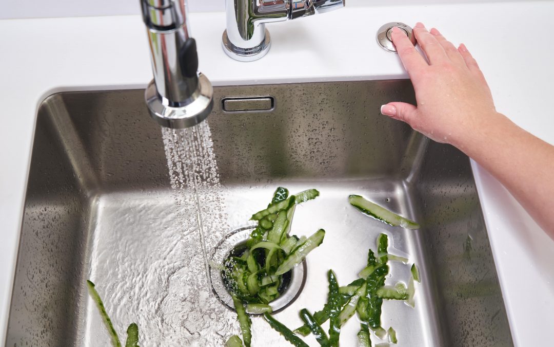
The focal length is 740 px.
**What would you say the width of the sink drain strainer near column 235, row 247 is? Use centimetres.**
11 cm

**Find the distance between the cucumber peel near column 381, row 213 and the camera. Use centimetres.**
90 cm

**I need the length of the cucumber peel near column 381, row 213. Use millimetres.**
92 mm

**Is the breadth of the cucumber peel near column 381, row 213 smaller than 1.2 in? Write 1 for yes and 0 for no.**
1

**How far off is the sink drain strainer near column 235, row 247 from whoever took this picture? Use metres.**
0.89 m

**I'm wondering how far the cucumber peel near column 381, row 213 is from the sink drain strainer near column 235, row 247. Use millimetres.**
180 mm

